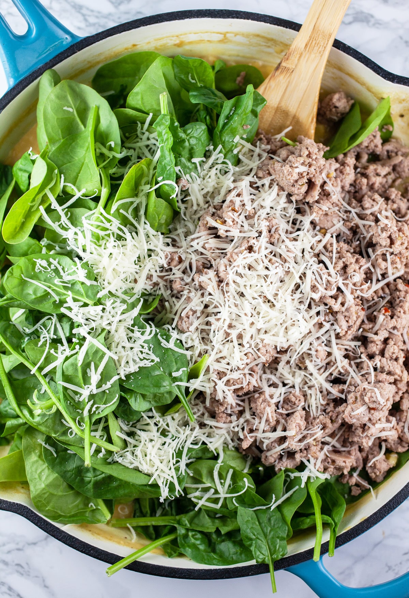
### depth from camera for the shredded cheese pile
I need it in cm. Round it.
roughly 39 centimetres

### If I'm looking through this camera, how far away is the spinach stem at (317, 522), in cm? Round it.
roughly 39 centimetres

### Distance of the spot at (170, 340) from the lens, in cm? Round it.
roughly 38 centimetres

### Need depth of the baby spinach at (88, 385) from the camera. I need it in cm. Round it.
roughly 37 centimetres

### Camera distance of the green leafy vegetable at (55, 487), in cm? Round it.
roughly 40 centimetres

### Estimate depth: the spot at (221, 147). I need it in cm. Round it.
roughly 40 centimetres

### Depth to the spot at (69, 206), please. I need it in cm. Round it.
roughly 41 centimetres

